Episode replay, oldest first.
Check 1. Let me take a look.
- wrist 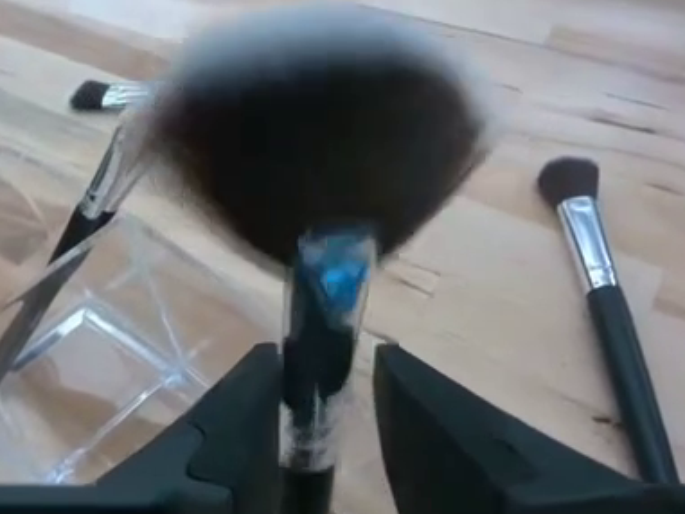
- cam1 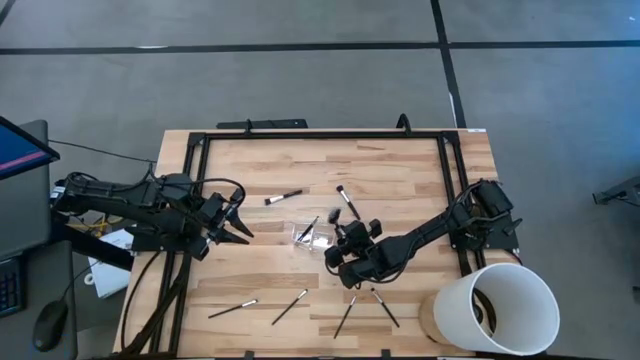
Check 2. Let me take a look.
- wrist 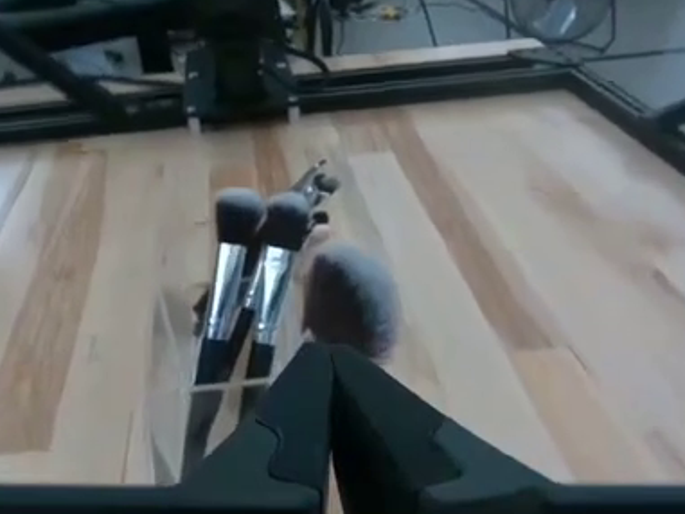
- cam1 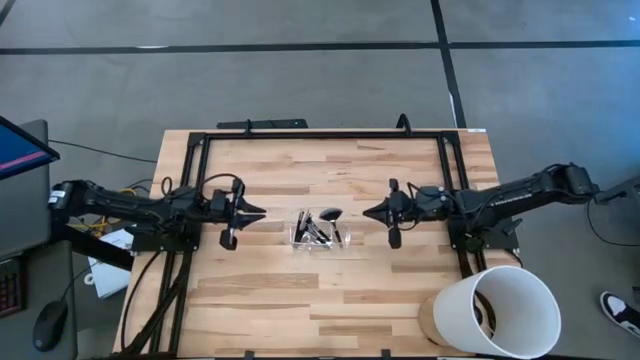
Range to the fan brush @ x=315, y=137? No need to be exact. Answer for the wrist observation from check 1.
9 cm
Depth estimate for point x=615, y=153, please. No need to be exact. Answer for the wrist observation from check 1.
27 cm
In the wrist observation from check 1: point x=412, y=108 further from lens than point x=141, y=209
no
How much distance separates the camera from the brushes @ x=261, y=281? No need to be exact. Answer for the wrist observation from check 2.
26 cm
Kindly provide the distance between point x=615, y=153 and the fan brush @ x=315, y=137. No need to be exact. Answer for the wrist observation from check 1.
22 cm
